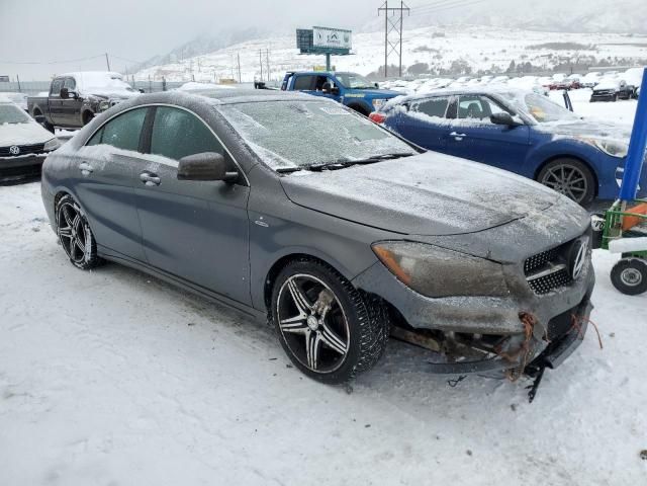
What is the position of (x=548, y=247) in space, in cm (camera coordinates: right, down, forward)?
(111, 2, 251)

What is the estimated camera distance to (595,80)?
144ft

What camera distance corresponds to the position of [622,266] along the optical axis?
3924 mm

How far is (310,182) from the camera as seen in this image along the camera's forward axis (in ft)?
9.45

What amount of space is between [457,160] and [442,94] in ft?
14.6

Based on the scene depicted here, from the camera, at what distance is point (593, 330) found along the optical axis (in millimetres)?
3412

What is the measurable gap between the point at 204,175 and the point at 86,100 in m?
13.6

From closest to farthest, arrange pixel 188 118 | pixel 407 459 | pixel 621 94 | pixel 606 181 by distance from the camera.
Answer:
1. pixel 407 459
2. pixel 188 118
3. pixel 606 181
4. pixel 621 94

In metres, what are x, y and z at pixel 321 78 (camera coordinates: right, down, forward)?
(-0.05, -5.08, 15.69)

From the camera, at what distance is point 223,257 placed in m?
3.19

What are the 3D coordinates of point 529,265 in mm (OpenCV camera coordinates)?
(996, 110, 2459)

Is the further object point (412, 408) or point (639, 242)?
point (639, 242)

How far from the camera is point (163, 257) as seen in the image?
12.0ft

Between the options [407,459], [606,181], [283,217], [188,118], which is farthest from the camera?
[606,181]

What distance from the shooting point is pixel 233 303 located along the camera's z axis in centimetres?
324

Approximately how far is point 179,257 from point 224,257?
0.50 m

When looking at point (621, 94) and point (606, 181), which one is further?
point (621, 94)

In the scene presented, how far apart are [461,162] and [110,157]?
273 centimetres

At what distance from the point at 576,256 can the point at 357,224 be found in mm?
1155

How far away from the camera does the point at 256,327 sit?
11.6 ft

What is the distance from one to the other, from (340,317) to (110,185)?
2.31 meters

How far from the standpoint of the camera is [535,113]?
7.04 meters

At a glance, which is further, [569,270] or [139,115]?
[139,115]
